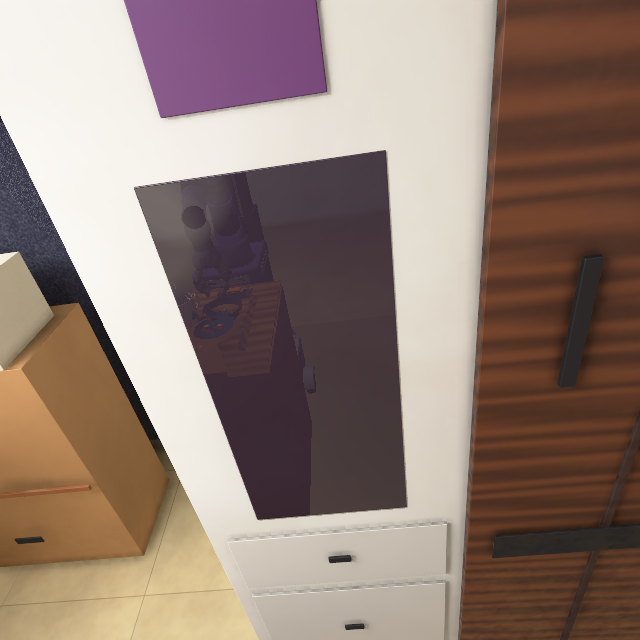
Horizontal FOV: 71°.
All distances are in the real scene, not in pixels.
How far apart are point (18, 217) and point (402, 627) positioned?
65.57 inches

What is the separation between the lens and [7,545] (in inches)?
67.02

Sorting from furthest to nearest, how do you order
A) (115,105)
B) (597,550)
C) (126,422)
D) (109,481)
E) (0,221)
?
(126,422)
(109,481)
(0,221)
(597,550)
(115,105)

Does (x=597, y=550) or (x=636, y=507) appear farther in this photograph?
(x=597, y=550)

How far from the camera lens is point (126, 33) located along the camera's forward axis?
0.462 metres

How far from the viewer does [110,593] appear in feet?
5.374

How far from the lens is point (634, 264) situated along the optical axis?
0.585m

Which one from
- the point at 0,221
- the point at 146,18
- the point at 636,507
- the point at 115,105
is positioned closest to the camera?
the point at 146,18

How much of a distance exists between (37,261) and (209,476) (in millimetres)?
1119

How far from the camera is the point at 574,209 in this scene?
0.545 m

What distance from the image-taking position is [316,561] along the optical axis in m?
1.005

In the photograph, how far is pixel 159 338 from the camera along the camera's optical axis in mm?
676

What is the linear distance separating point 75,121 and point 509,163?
0.498 meters

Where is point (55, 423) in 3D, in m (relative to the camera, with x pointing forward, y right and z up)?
(1.341, -0.793, -0.310)

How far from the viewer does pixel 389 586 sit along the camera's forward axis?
1069 millimetres

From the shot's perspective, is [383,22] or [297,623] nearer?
[383,22]

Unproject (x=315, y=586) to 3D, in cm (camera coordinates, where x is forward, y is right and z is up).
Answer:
(108.2, -1.1, -64.5)

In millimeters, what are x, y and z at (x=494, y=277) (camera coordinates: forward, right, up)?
(596, 232, 57)

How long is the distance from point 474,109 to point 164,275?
1.445 ft

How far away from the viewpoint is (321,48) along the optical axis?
46.6 centimetres

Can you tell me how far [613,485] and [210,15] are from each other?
981 millimetres

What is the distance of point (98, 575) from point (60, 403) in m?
0.794

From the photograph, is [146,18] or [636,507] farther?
[636,507]
